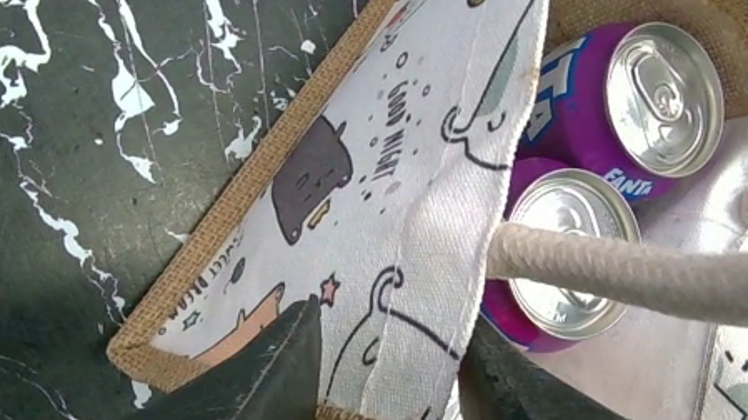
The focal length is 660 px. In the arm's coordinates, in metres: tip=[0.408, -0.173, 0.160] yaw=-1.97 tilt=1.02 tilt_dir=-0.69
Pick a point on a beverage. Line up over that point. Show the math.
Beverage: pixel (537, 317)
Where the gripper would land: (386, 322)
Error right in the image ≈ 0.061 m
Error up in the image ≈ 0.000 m
Image right, in the arm's axes = (cos(yaw), sin(yaw)) = (cos(-1.97), sin(-1.97)) = (-0.389, -0.921)
Image up, in the arm's axes = (-sin(yaw), cos(yaw)) = (0.921, -0.389)
Move = error right × image right + error up × image up = 0.061 × (-0.389, -0.921) + 0.000 × (0.921, -0.389) = (-0.024, -0.056) m
New position = tip + move = (0.408, -0.173) + (-0.024, -0.056) = (0.384, -0.229) m
Distance to move = √((-0.024)² + (-0.056)²) = 0.061 m
Lined up before the move (within 0.02 m)? 0.061 ≥ 0.02, so no
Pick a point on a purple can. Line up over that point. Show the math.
Purple can: pixel (630, 102)
Where the gripper would land: (386, 322)
Error right in the image ≈ 0.099 m
Error up in the image ≈ 0.070 m
Image right, in the arm's axes = (cos(yaw), sin(yaw)) = (cos(-1.97), sin(-1.97)) = (-0.389, -0.921)
Image up, in the arm's axes = (-sin(yaw), cos(yaw)) = (0.921, -0.389)
Move = error right × image right + error up × image up = 0.099 × (-0.389, -0.921) + 0.070 × (0.921, -0.389) = (0.026, -0.118) m
New position = tip + move = (0.408, -0.173) + (0.026, -0.118) = (0.434, -0.291) m
Distance to move = √(0.026² + (-0.118)²) = 0.121 m
Lined up before the move (within 0.02 m)? 0.121 ≥ 0.02, so no
